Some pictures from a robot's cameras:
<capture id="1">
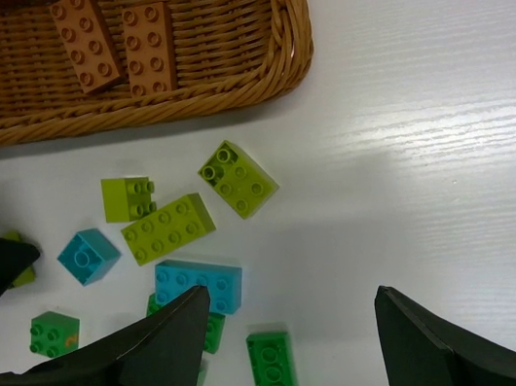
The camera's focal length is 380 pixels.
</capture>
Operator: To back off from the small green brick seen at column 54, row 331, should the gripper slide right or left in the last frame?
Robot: right
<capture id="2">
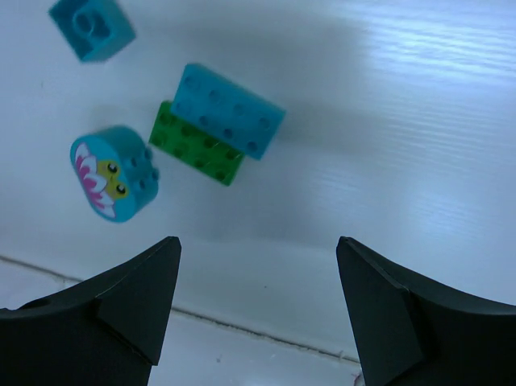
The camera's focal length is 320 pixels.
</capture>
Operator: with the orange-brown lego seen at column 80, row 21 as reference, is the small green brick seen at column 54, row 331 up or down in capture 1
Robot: down
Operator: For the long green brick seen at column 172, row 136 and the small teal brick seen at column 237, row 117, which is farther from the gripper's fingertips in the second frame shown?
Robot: the long green brick
